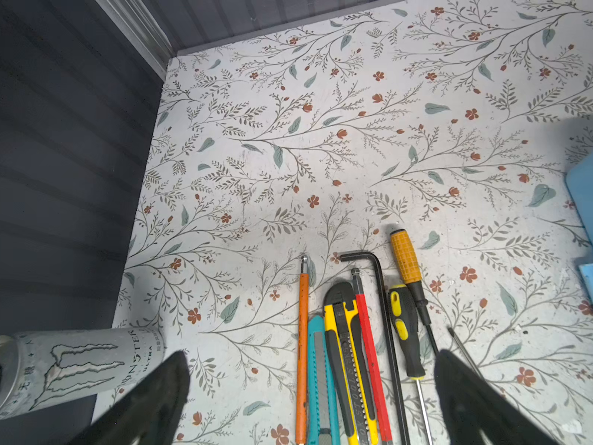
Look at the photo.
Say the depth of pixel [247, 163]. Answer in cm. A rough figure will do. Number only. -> 39
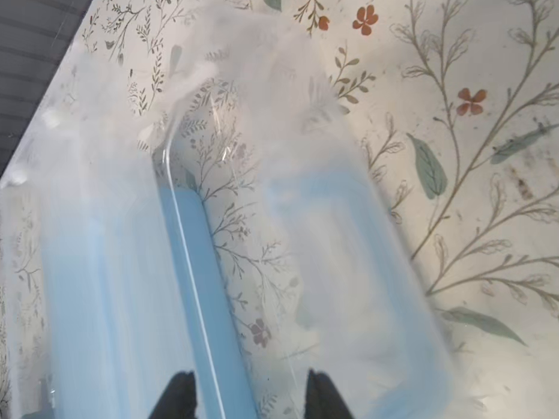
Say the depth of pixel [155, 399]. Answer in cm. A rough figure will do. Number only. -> 27
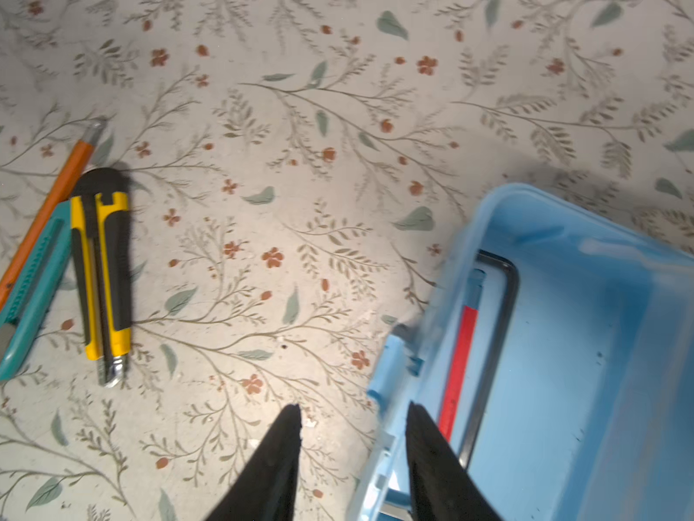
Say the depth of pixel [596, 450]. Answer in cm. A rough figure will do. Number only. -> 22
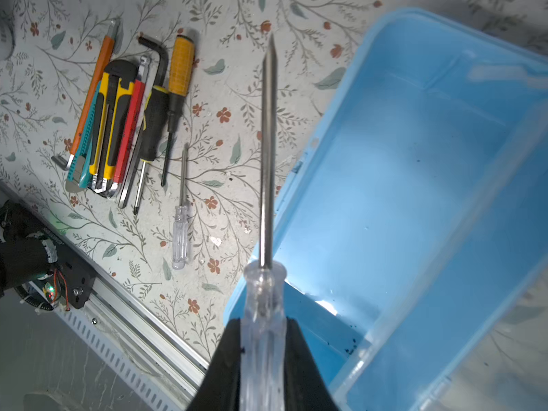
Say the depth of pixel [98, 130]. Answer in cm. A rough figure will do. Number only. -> 28
